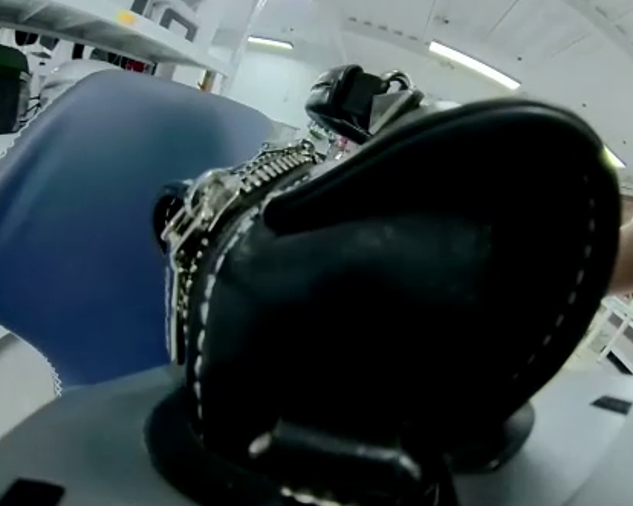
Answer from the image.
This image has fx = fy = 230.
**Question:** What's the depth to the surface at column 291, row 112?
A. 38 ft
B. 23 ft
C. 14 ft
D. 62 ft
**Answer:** C

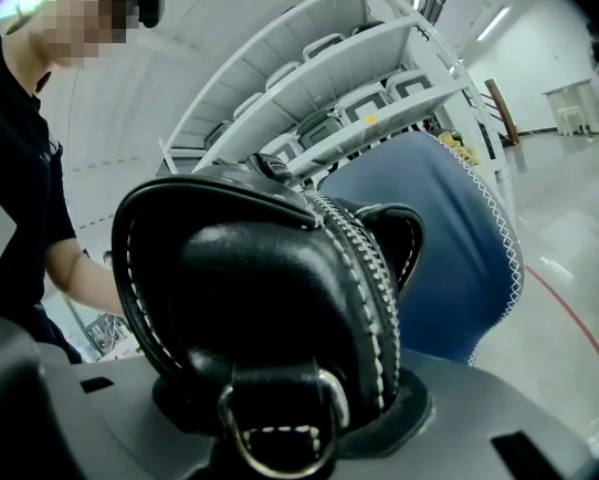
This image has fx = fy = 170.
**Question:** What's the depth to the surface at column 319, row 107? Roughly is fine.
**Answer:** 4 ft

